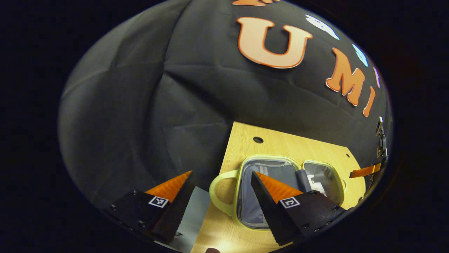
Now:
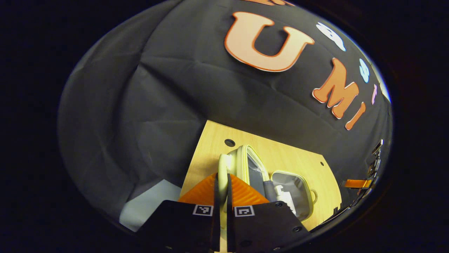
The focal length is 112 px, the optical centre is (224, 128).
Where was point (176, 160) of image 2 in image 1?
[206, 163]
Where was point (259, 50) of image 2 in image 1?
[270, 50]
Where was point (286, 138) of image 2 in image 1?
[311, 132]
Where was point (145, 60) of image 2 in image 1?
[168, 69]
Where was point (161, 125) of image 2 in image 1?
[190, 129]
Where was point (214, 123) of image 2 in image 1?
[241, 124]
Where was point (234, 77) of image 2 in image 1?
[254, 77]
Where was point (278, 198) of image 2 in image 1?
[312, 187]
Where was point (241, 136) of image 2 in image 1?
[268, 133]
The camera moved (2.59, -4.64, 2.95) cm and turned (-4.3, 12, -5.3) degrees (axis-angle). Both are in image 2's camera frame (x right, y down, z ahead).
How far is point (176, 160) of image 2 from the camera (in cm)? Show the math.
Same point in image 1: (206, 163)
Lens distortion: too large to triangulate
Depth ≈ 71.5 cm
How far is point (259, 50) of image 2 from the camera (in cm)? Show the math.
Same point in image 1: (270, 50)
Lens distortion: too large to triangulate
Depth ≈ 32.2 cm
